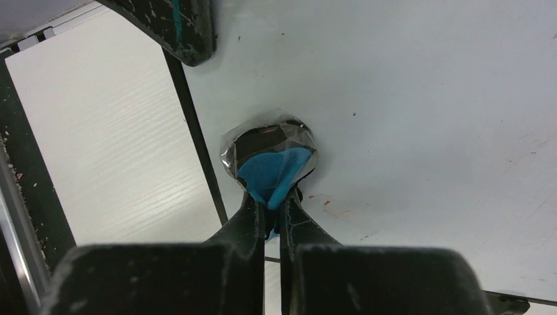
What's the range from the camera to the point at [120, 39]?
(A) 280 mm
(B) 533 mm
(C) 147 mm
(A)
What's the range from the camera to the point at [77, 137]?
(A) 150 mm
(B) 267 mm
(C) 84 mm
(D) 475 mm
(B)
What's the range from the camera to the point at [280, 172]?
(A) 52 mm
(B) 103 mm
(B)
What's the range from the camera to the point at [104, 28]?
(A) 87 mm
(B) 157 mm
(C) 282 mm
(C)
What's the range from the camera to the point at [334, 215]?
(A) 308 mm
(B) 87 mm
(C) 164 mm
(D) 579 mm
(C)
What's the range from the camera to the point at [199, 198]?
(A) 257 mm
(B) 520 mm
(A)
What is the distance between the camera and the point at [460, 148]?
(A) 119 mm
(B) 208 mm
(A)
